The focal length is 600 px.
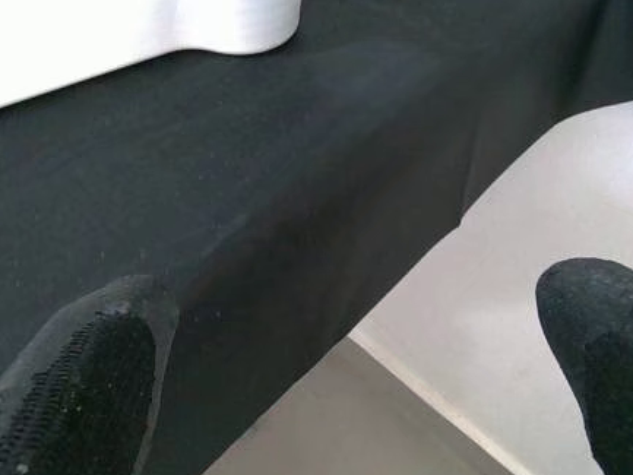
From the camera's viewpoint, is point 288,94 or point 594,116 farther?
point 594,116

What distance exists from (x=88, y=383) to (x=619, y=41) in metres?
0.460

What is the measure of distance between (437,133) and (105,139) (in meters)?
0.160

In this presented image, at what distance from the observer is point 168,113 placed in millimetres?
257

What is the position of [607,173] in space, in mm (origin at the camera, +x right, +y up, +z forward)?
(252, 56, 509)

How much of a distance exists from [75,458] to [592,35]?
1.454 feet

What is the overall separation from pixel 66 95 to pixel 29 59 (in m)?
0.022

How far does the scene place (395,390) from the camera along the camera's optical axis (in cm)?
88.8

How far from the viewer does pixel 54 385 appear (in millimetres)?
68

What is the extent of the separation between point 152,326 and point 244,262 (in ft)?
0.464

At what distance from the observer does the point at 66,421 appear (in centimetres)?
6.7

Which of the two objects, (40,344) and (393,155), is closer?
(40,344)

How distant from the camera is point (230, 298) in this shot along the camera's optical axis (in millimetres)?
230

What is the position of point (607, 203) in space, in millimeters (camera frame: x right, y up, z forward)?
(259, 30, 524)

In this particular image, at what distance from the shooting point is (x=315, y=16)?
310 mm

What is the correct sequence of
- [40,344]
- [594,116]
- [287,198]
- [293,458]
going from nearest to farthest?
[40,344] < [287,198] < [594,116] < [293,458]

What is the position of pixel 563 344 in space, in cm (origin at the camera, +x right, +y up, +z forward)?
(3.8, -1.7, 9.1)

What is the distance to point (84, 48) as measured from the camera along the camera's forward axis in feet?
0.827

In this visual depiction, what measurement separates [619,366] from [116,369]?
0.214ft

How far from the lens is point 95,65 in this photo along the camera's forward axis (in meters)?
0.260

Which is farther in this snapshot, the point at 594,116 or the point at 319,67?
the point at 594,116

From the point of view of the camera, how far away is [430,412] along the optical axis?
873mm

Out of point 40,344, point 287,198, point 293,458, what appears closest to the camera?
point 40,344
